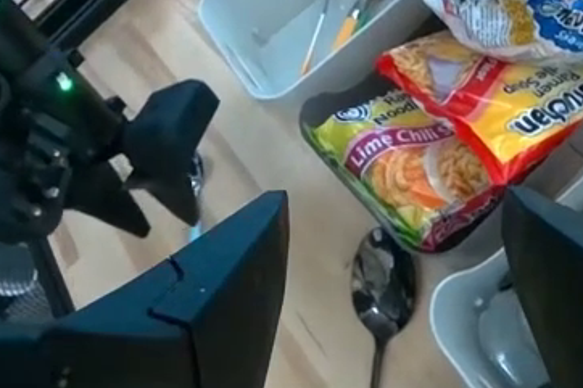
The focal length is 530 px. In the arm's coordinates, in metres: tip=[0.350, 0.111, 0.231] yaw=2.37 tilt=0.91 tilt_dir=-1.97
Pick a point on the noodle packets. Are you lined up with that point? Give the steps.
Noodle packets: at (488, 100)
Spot straight below the gripper: (547, 325)
Error right in the image ≈ -0.004 m
Error up in the image ≈ 0.109 m
Image right, in the arm's axes = (cos(yaw), sin(yaw)) = (cos(2.37), sin(2.37)) = (-0.717, 0.697)
Image up, in the arm's axes = (-sin(yaw), cos(yaw)) = (-0.697, -0.717)
Move = error right · image right + error up · image up = -0.004 · (-0.717, 0.697) + 0.109 · (-0.697, -0.717) = (-0.073, -0.081) m
Target = tip + move = (0.350, 0.111) + (-0.073, -0.081) = (0.277, 0.030) m
Length of the move = √((-0.073)² + (-0.081)²) = 0.109 m
Lined up (within 0.02 m)? 0.109 ≥ 0.02, so no
